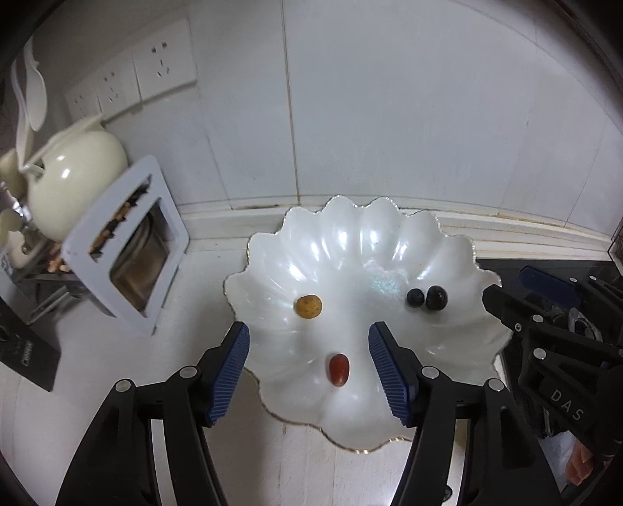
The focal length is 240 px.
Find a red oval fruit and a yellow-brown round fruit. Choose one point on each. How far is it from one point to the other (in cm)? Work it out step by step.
Red oval fruit: at (340, 369), depth: about 20.4 cm
Yellow-brown round fruit: at (308, 306), depth: about 24.7 cm
Offset across the image: about 6.0 cm
Depth offset = 24.7 - 20.4 = 4.3 cm
Total distance = sqrt(offset across the image^2 + depth offset^2) = sqrt(6.0^2 + 4.3^2) = 7.4 cm
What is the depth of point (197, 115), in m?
0.232
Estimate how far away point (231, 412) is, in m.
0.196
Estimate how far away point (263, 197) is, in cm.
32.9
